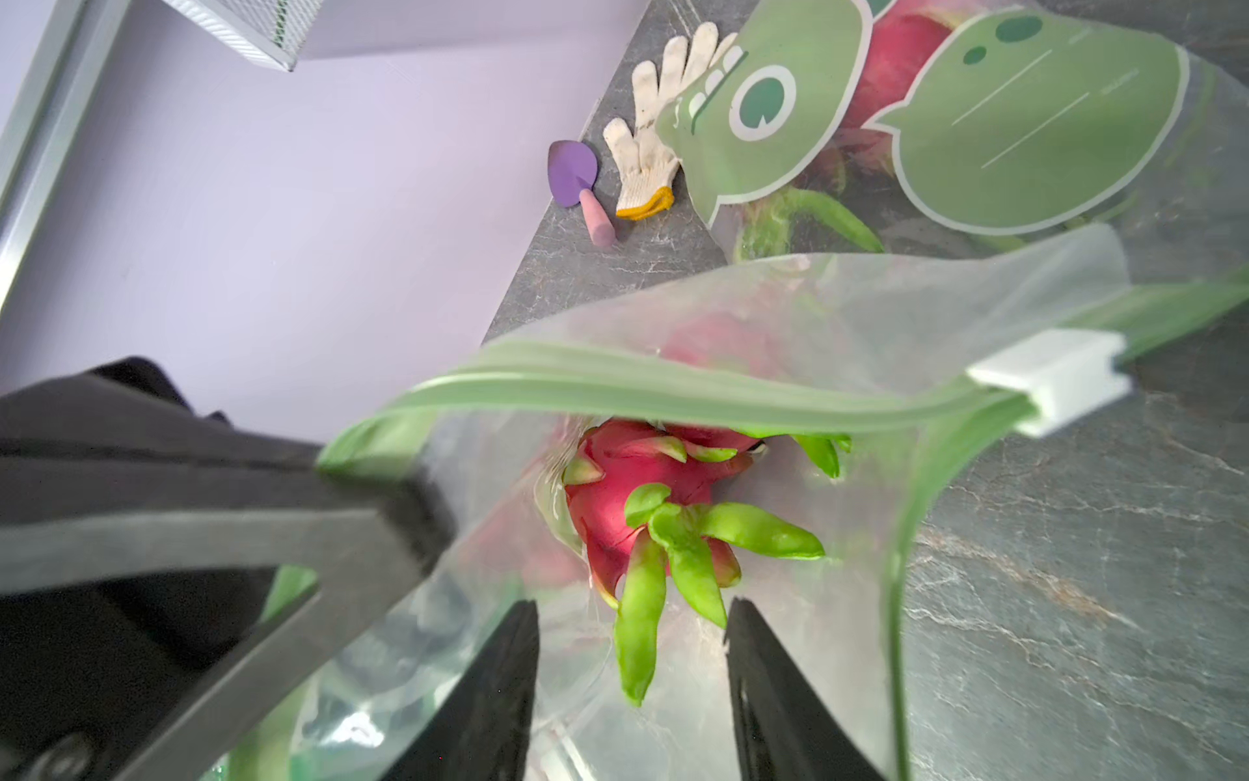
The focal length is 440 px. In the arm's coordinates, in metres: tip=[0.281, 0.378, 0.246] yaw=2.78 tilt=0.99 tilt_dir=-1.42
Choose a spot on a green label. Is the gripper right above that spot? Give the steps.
Green label: pixel (1034, 118)
Going straight down, the gripper lands at: (854, 581)
Gap right in the picture ≈ 0.124 m
Gap up in the picture ≈ 0.193 m
Picture right, in the arm's axes = (cos(yaw), sin(yaw)) = (cos(2.78), sin(2.78)) = (-0.935, 0.354)
Picture up, in the arm's axes = (-sin(yaw), cos(yaw)) = (-0.354, -0.935)
Move = gap right × picture right + gap up × picture up = 0.124 × (-0.935, 0.354) + 0.193 × (-0.354, -0.935) = (-0.184, -0.137) m
Goal = tip + move = (0.281, 0.378) + (-0.184, -0.137) = (0.097, 0.241) m
Distance to move = √((-0.184)² + (-0.137)²) = 0.229 m
Lined up (within 0.02 m)? 0.229 ≥ 0.02, so no
